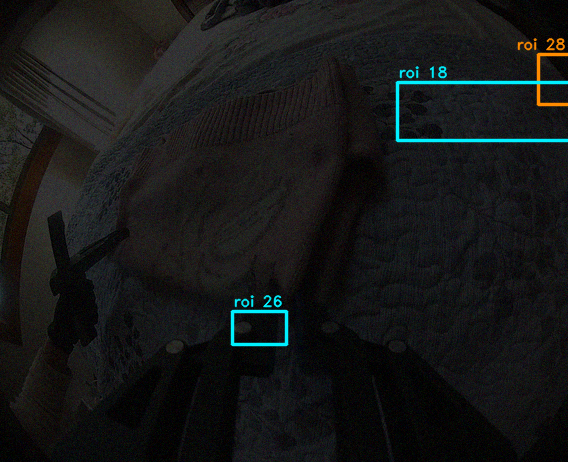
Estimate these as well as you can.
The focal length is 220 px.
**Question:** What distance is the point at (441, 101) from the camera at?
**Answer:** About 15.6 centimetres

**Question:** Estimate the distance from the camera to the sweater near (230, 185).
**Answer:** About 22.4 centimetres

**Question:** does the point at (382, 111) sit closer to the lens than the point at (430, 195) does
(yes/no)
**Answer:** No

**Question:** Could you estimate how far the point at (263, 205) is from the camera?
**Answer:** About 19.1 centimetres

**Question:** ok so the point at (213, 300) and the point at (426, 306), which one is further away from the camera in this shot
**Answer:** The point at (213, 300)

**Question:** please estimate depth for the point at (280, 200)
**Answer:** About 18.0 centimetres

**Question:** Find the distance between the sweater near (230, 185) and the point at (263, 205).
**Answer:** About 5.7 centimetres

